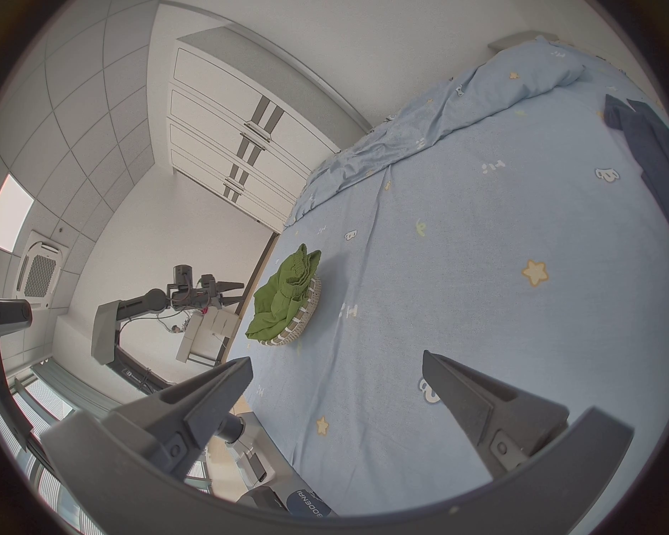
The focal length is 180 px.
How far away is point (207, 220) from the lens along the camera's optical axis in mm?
2868

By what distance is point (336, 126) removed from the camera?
117.2cm

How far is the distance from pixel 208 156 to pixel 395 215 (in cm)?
200.1

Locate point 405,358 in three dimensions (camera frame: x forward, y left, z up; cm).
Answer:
(25.4, -10.9, -13.8)

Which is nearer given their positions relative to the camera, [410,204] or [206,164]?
[410,204]

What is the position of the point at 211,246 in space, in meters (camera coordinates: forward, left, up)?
(2.875, 2.172, 0.375)

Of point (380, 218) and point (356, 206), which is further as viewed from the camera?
point (356, 206)

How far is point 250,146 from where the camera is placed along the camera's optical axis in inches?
50.60

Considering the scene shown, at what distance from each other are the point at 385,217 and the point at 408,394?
0.398 metres

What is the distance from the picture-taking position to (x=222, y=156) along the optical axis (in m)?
1.426

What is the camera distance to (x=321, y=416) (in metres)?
0.300

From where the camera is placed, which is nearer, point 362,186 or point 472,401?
point 472,401

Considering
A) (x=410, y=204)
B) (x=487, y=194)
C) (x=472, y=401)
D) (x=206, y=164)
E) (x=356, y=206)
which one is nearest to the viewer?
(x=472, y=401)

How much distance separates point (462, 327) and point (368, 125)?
5.678ft

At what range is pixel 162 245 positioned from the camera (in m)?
2.371

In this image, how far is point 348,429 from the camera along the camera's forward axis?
248 mm

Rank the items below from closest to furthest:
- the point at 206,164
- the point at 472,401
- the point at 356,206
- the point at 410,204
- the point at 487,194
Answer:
the point at 472,401 → the point at 487,194 → the point at 410,204 → the point at 356,206 → the point at 206,164

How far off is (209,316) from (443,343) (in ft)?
10.828

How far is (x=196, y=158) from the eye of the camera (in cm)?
149.0

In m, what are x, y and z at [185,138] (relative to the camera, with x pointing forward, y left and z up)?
(1.250, 1.438, 1.255)

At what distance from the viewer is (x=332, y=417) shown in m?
0.284

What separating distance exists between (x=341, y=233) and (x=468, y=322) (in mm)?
468

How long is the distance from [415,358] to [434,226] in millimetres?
244
